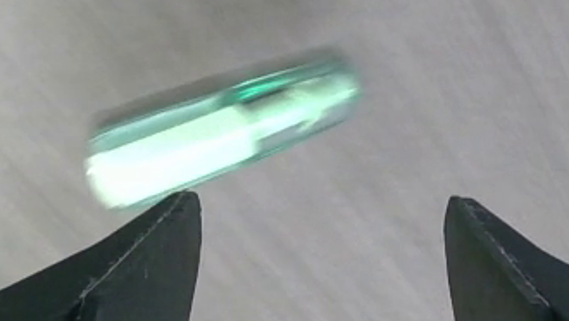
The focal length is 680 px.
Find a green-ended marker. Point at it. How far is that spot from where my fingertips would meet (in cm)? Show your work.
Where the fingertips would meet: pixel (319, 207), depth: about 14.9 cm
Green-ended marker: pixel (178, 138), depth: about 20.3 cm
Forward = object depth - fingertip depth = 20.3 - 14.9 = 5.4 cm
Right of the fingertips: about -4.3 cm
Down from the fingertips: about -1.4 cm
Straight-line distance = sqrt(forward^2 + right^2 + down^2) = sqrt(5.4^2 + (-4.3)^2 + (-1.4)^2) = 7.0 cm
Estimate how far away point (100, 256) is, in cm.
10.3
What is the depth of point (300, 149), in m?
0.23
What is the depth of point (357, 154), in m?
0.24
